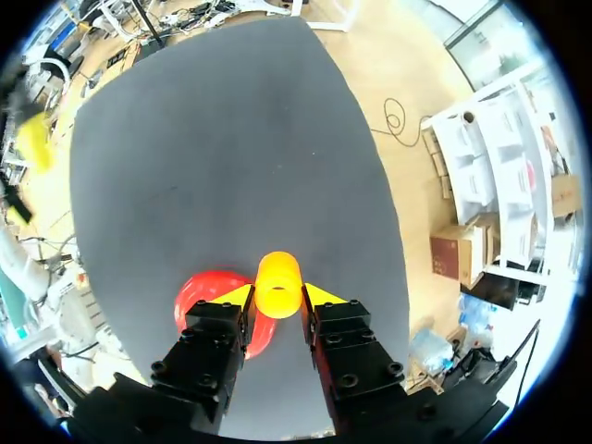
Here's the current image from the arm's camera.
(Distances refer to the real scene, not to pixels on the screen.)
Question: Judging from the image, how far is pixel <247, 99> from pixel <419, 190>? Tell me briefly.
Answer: Pixel <247, 99> and pixel <419, 190> sit about 49.9 in from each other.

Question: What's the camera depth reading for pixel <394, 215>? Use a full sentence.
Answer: Seen from the camera, pixel <394, 215> lies at a depth of 12.0 in.

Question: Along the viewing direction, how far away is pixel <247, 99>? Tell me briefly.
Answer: Pixel <247, 99> appears at a camera distance of 11.0 in.

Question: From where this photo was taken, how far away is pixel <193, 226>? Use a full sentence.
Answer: The estimated depth of pixel <193, 226> from the camera is 11.2 in.

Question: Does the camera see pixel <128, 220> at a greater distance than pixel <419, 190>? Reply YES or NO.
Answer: NO

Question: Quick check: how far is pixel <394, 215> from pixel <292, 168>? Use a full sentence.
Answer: Taking depth into account, pixel <394, 215> and pixel <292, 168> are 7.6 in apart.

